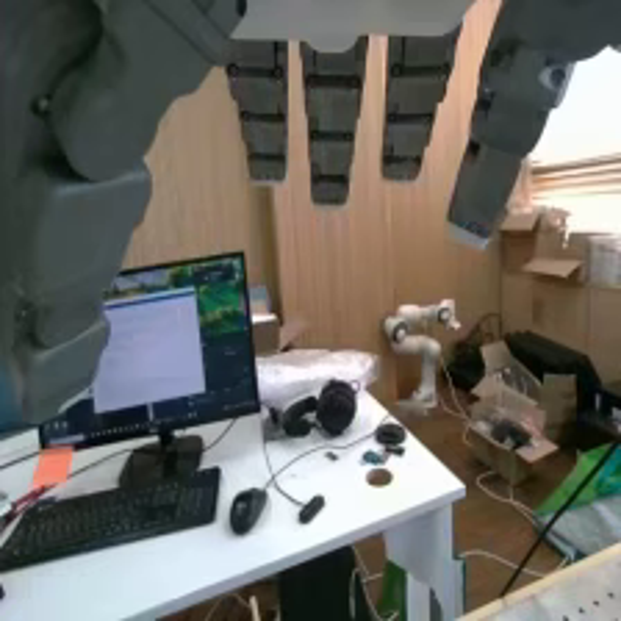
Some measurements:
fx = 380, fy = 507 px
**Question:** How far is the monitor at pixel (173, 353) from where the picture was taken in feet? Return JSON.
**Answer:** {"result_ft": 3.2}

**Question:** Now determine: pixel (461, 311) or pixel (298, 212), which is farther from the camera? Return JSON.
**Answer:** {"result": "pixel (461, 311)"}

**Question:** how far is it the monitor at pixel (173, 353) to pixel (605, 225)
(Unit: feet) Return JSON.
**Answer:** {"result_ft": 9.8}

**Question:** Is pixel (492, 594) nearer to the camera than pixel (605, 225), or the other way round? Return JSON.
**Answer:** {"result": "pixel (492, 594)"}

**Question:** From pixel (289, 342), how far is pixel (461, 311) in feet? Return JSON.
**Answer:** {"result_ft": 5.5}

